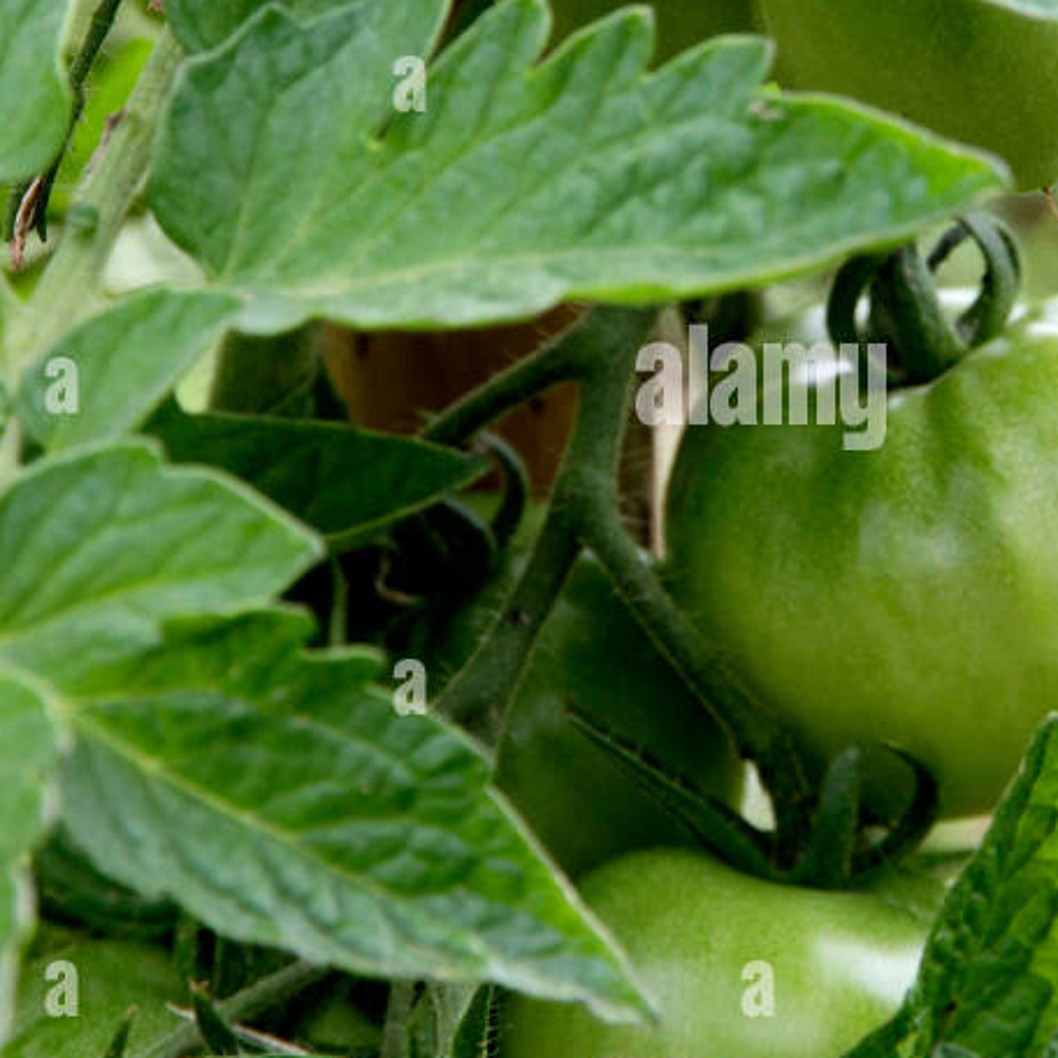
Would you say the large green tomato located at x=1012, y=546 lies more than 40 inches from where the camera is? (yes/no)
no
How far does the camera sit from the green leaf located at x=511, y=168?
17.2 inches
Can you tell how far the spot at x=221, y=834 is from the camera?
16.4 inches
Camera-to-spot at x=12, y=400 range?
17.2 inches
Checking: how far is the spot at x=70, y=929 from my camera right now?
21.3 inches
